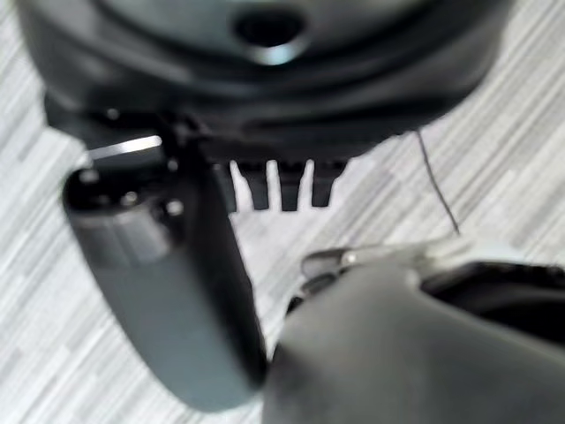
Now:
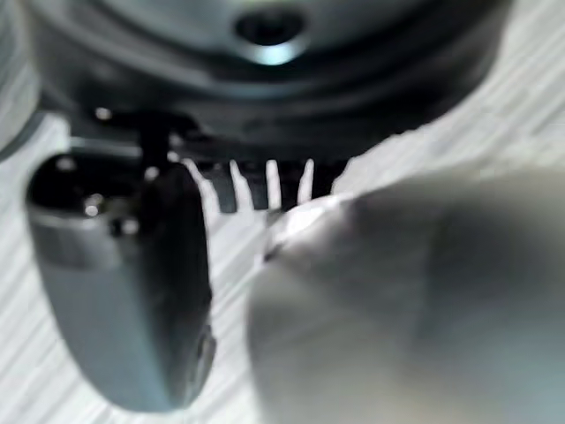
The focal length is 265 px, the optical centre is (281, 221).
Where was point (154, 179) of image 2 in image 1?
on the gripper
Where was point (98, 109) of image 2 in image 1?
on the gripper
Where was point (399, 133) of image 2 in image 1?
on the gripper
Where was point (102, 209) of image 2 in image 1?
moved
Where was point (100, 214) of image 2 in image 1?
moved
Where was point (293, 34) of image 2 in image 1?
on the gripper
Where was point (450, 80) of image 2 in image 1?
on the gripper
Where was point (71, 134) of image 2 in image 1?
on the gripper
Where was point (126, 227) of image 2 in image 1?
moved
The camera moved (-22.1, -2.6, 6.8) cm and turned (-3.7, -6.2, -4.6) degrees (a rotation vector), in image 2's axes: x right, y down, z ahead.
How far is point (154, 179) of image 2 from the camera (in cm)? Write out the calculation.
Same point in image 1: it moves with the camera, so can't triangulate
Estimated depth ≈ 6.9 cm
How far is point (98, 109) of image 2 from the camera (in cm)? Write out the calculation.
Same point in image 1: it moves with the camera, so can't triangulate
Estimated depth ≈ 5.7 cm
